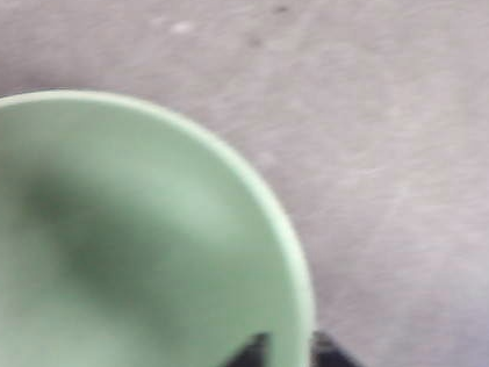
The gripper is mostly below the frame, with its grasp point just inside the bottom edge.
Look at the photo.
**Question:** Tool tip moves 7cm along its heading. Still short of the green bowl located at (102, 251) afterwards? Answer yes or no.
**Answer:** Yes.

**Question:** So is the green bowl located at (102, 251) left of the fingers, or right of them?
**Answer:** Left.

